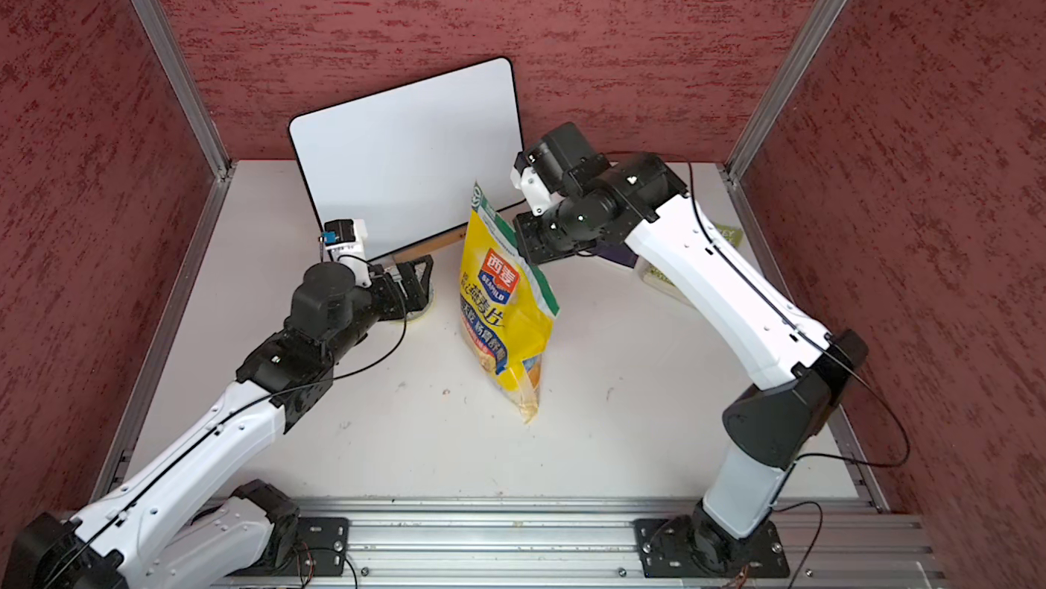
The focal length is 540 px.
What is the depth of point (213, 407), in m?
0.52
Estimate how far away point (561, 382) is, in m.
0.92
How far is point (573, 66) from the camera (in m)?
1.07
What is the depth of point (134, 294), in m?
0.95
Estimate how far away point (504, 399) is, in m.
0.88
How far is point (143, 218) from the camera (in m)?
0.98
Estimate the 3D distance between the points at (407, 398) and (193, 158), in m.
0.69
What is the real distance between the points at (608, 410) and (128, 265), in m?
0.85
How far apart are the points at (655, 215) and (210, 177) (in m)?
1.08
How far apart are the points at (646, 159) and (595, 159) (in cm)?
6.3
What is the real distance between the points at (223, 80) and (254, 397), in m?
0.77
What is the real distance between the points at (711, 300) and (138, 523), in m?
0.51
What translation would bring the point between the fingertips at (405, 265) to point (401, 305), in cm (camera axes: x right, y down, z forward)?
0.4, 4.3, -9.5
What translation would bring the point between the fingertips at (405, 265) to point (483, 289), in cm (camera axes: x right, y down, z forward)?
11.8, 4.5, 6.2
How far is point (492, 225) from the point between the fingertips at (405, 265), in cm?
14.7
